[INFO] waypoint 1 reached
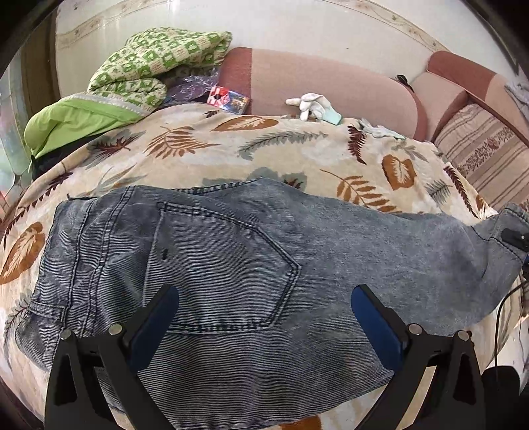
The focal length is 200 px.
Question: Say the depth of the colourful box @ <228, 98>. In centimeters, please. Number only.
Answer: 50.6

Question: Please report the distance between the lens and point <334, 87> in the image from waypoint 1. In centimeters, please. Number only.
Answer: 51.4

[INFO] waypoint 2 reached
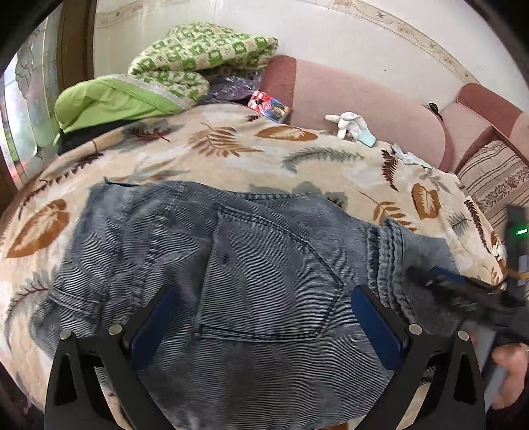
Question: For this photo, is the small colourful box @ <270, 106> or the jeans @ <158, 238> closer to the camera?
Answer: jeans

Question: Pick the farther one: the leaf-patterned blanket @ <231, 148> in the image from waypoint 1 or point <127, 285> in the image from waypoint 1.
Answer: leaf-patterned blanket @ <231, 148> in the image from waypoint 1

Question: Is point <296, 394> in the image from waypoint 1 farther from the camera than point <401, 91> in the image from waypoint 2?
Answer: No

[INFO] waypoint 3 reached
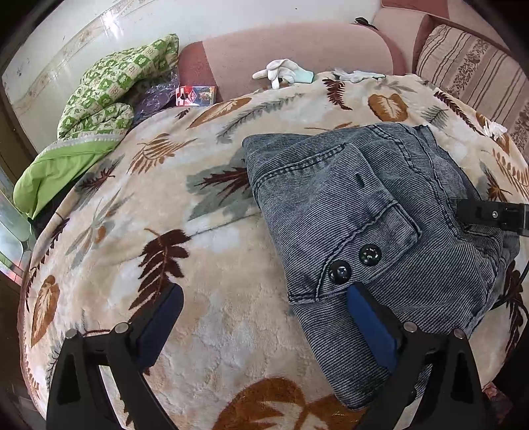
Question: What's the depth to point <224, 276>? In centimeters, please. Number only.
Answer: 15.8

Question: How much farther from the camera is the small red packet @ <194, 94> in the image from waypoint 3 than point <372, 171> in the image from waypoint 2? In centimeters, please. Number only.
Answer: 7.4

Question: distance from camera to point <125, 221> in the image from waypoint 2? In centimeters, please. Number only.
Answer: 14.5

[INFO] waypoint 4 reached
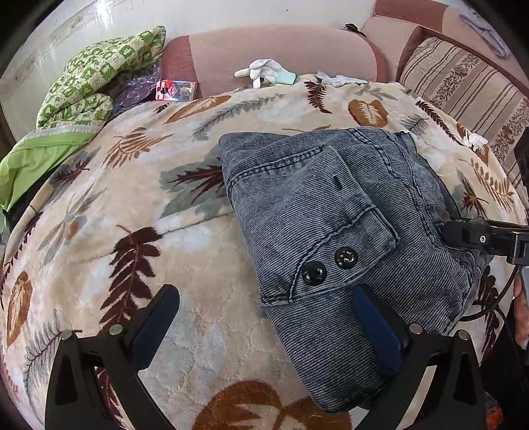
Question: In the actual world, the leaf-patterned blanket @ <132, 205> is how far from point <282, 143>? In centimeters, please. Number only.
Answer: 18.3

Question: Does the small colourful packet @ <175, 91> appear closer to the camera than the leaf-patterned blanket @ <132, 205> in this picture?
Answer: No

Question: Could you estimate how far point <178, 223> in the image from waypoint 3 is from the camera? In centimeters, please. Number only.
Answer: 20.6

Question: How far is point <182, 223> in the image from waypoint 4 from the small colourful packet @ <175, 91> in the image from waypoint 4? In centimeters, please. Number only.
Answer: 46.2

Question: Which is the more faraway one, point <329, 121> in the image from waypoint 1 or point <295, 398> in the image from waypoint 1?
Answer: point <329, 121> in the image from waypoint 1

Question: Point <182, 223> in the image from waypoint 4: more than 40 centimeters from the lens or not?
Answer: No

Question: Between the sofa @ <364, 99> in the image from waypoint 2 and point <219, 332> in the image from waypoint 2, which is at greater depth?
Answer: sofa @ <364, 99> in the image from waypoint 2

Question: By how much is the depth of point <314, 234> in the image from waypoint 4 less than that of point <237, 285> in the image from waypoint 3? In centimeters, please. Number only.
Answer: 3.0

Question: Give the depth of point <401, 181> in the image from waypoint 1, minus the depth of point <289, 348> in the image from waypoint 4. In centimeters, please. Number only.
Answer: 24.9

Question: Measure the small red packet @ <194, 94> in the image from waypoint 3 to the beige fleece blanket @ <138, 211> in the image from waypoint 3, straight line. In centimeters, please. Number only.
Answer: 40.5

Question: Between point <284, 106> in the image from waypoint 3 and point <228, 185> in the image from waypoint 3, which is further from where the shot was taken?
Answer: point <284, 106> in the image from waypoint 3

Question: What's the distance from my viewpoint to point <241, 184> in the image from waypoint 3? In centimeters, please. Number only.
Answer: 23.0

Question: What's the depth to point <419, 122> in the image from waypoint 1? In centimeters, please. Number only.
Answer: 57.0

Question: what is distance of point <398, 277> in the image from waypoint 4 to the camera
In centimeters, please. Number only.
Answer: 9.5

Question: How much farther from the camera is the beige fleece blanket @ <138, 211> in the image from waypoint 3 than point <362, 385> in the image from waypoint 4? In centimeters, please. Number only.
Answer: 16.2

